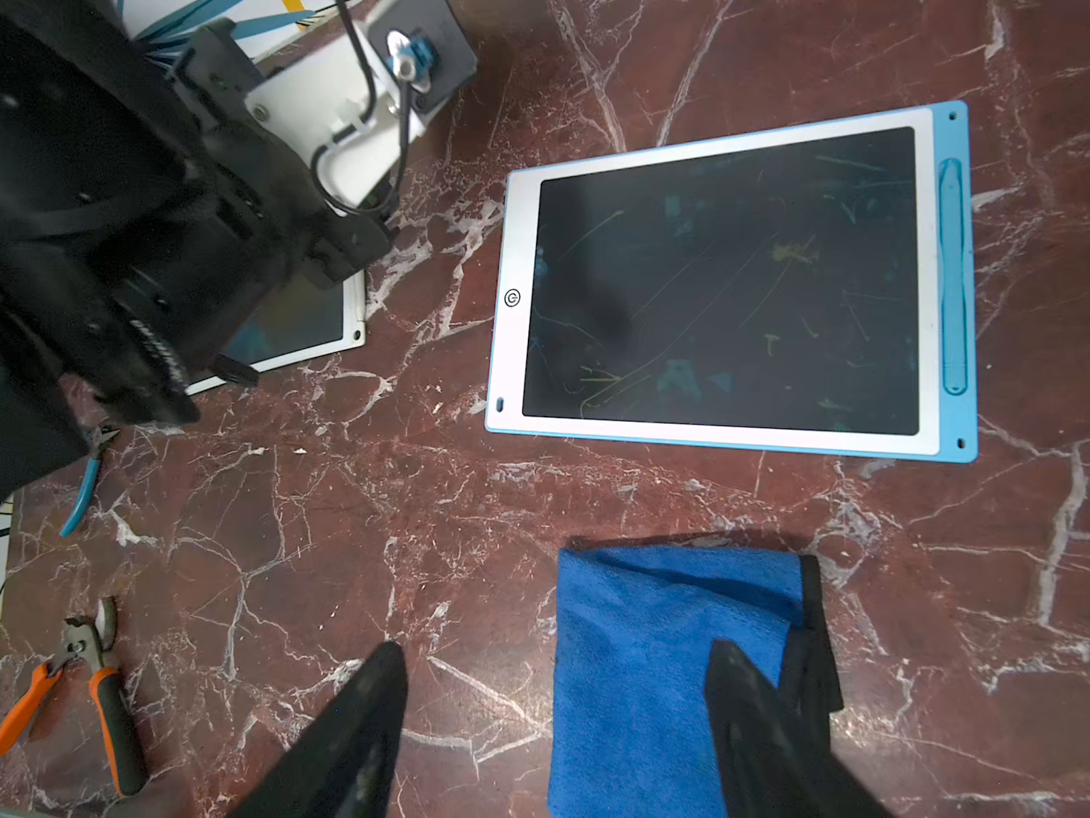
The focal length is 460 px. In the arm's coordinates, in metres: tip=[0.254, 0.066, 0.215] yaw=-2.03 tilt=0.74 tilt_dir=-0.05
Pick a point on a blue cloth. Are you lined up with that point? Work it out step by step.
Blue cloth: at (648, 606)
Going straight down, the gripper lands at: (667, 561)
Gap right in the picture: about -0.010 m
Gap up in the picture: about -0.023 m
Picture right, in the arm's axes = (cos(yaw), sin(yaw)) = (cos(-2.03), sin(-2.03)) = (-0.443, -0.896)
Picture up, in the arm's axes = (-sin(yaw), cos(yaw)) = (0.896, -0.443)
Move = gap right * picture right + gap up * picture up = -0.010 * (-0.443, -0.896) + (-0.023) * (0.896, -0.443) = (-0.016, 0.019) m
Goal = tip + move = (0.254, 0.066) + (-0.016, 0.019) = (0.238, 0.085) m
Distance to move = sqrt((-0.016)^2 + 0.019^2) = 0.025 m
Lined up (within 0.02 m)? 0.025 >= 0.02, so no
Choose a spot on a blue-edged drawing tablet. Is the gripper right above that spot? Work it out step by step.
Blue-edged drawing tablet: at (734, 294)
Going straight down, the gripper lands at: (667, 561)
Gap right in the picture: about 0.048 m
Gap up in the picture: about 0.152 m
Picture right, in the arm's axes = (cos(yaw), sin(yaw)) = (cos(-2.03), sin(-2.03)) = (-0.443, -0.896)
Picture up, in the arm's axes = (-sin(yaw), cos(yaw)) = (0.896, -0.443)
Move = gap right * picture right + gap up * picture up = 0.048 * (-0.443, -0.896) + 0.152 * (0.896, -0.443) = (0.115, -0.110) m
Goal = tip + move = (0.254, 0.066) + (0.115, -0.110) = (0.369, -0.044) m
Distance to move = sqrt(0.115^2 + (-0.110)^2) = 0.159 m
Lined up (within 0.02 m)? 0.159 >= 0.02, so no
